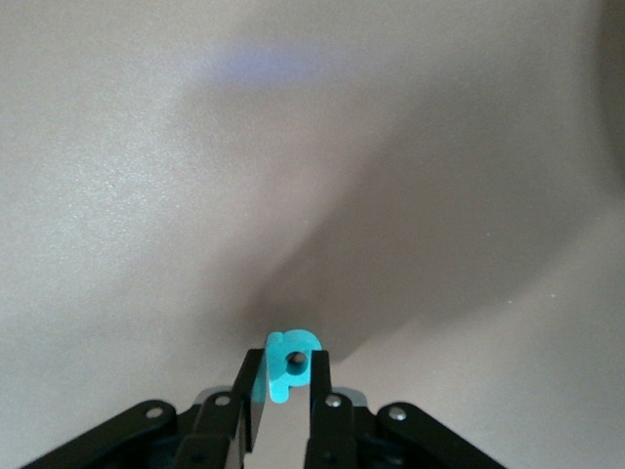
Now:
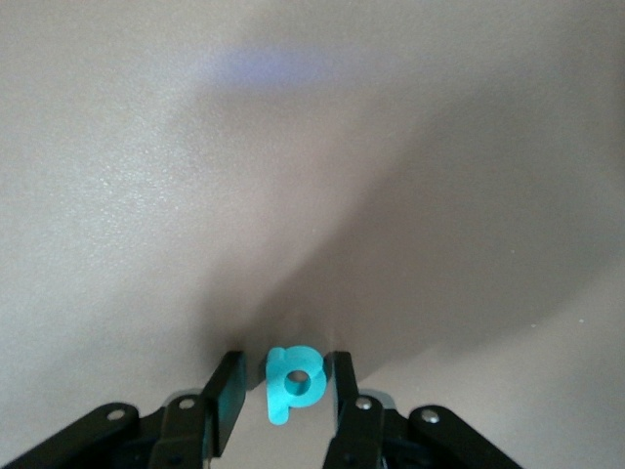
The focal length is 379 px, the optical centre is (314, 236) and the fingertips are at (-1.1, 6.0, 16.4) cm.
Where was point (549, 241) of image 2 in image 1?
[520, 223]
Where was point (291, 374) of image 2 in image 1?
[290, 356]
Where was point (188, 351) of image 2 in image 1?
[193, 339]
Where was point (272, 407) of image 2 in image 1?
[274, 388]
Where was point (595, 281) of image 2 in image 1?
[563, 258]
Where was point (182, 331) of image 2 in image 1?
[186, 321]
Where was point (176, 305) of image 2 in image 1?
[180, 297]
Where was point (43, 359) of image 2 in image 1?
[57, 352]
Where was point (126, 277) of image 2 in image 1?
[133, 273]
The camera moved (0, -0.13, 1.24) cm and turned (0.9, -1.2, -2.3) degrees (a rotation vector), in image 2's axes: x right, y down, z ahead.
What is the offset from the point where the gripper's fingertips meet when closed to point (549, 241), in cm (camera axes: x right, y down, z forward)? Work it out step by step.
Same point in image 1: (520, 223)
Lens distortion: small
With the camera's turn undone = (520, 223) rotated by (-0.9, 1.2, 2.3) degrees = (531, 237)
Parallax in x = 531 - 549 = -18 px
Pixels from centre = 531 - 314 = 217 px
Depth = (focal length · move right - pixels from centre · move ahead) / parallax = (379 · 0 - 217 · 1.24) / (-18) = (0 - 269.08) / (-18) = -269.08 / (-18) = 14.9 cm
Right of the camera = (x - centre x) · depth / focal length = (549 - 314) · 14.9 / 379 = 9.2 cm
Down from the camera = (y - centre y) · depth / focal length = (241 - 236) · 14.9 / 379 = 0.2 cm
From the fingertips = (right, down, depth) - fingertips = (9.2, 0.2, 14.9) - (-1.1, 6.0, 16.4) = (10.3, -5.8, -1.5) cm
Between the fingers? no
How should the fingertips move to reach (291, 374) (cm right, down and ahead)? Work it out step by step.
Same point in image 1: (290, 356)
Lens distortion: small, but the point shifts too little to triangulate reliably
Estimated depth ≈ 15.6 cm
Right of the camera = (x - centre x) · depth / focal length = (291 - 314) · 15.6 / 379 = -0.9 cm
Down from the camera = (y - centre y) · depth / focal length = (374 - 236) · 15.6 / 379 = 5.7 cm
From the fingertips = (right, down, depth) - fingertips = (-0.9, 5.7, 15.6) - (-1.1, 6.0, 16.4) = (0.2, -0.3, -0.8) cm
Between the fingers? yes
